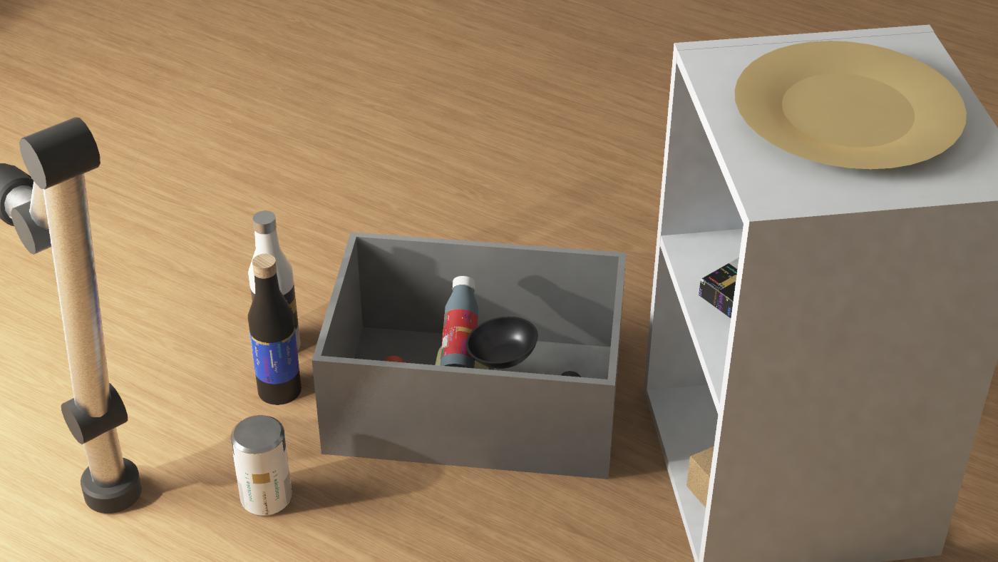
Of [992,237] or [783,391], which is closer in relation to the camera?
[992,237]

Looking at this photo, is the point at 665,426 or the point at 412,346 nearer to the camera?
the point at 665,426

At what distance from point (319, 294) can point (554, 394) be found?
51.1 centimetres

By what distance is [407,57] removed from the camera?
2.807 m

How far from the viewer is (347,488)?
6.618 feet

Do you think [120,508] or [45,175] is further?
[120,508]

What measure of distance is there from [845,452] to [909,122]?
38.7 cm

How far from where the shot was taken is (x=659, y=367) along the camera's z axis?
211.0 centimetres

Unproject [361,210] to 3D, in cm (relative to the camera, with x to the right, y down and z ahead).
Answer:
(-21.7, -11.2, 246.5)

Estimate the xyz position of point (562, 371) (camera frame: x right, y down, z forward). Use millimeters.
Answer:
(89, 126, 2182)

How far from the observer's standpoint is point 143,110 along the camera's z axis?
2.676m

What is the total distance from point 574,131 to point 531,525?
2.859 feet

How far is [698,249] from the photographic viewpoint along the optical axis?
1.939m

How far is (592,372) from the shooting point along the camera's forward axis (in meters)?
2.180

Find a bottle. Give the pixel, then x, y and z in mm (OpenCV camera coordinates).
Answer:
(459, 324), at (-52, 56, 2041)

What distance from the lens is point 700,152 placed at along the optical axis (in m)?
1.883

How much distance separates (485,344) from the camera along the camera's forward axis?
2.046 m

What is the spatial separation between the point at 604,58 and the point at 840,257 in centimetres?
128.2
